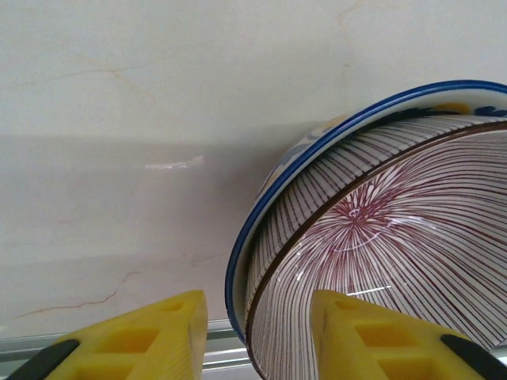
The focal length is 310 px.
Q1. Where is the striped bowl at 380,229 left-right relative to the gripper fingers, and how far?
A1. Just about 2.2 inches right.

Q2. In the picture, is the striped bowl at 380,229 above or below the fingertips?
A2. In the picture, the striped bowl at 380,229 is above the fingertips.

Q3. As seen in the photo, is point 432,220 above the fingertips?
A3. Yes.

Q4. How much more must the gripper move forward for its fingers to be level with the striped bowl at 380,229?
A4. Roughly 2.0 inches ahead of the tips.

